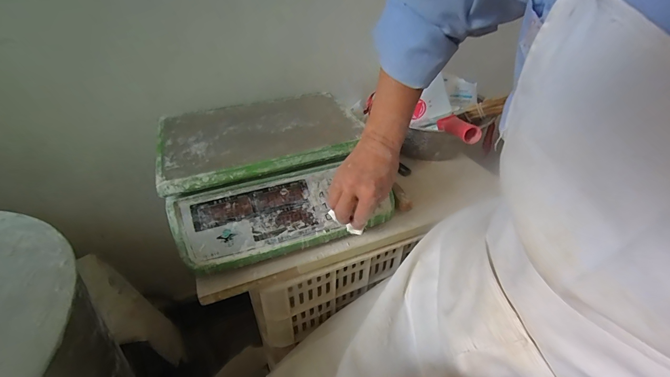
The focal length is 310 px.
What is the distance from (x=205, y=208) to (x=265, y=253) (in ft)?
0.326

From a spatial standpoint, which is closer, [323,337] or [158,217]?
[323,337]

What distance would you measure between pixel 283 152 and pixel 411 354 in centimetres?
31.9

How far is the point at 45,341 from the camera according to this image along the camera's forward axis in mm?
213

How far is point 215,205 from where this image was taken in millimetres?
418

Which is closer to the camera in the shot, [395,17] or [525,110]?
[525,110]

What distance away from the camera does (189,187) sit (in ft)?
1.321

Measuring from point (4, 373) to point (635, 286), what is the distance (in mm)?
343

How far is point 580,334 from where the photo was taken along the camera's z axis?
0.203m

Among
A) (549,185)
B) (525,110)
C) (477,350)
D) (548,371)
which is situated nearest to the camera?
(549,185)

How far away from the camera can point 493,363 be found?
27.3 centimetres

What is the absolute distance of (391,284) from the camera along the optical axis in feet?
1.394

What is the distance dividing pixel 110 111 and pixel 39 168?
0.537ft

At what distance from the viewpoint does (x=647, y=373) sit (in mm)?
190

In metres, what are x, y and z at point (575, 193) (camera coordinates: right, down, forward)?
(0.121, 0.002, 0.157)

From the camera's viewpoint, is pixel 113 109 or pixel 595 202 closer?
pixel 595 202

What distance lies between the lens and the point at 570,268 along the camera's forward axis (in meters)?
0.163

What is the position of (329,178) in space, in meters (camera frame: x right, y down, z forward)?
(-0.009, -0.014, 0.471)

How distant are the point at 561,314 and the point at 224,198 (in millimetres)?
376

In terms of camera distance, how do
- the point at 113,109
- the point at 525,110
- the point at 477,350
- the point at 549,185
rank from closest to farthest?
the point at 549,185
the point at 525,110
the point at 477,350
the point at 113,109

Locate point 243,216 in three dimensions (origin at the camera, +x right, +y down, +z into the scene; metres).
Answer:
(-0.124, 0.037, 0.421)

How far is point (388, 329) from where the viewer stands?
1.316ft

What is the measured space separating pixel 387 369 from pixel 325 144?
1.039 ft
